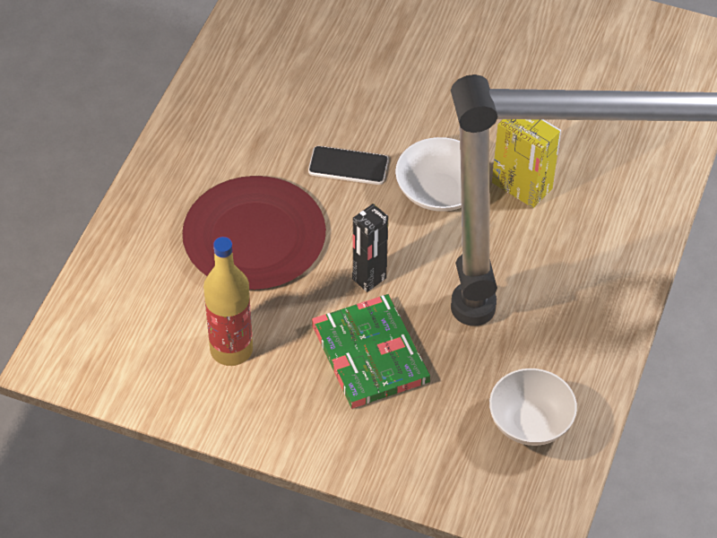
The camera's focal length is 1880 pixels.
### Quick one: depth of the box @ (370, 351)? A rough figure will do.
3.3 metres

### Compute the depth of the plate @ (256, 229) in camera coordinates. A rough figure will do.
3.5 metres

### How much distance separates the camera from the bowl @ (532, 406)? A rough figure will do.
3.2 metres

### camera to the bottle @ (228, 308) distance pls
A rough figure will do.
3.1 metres

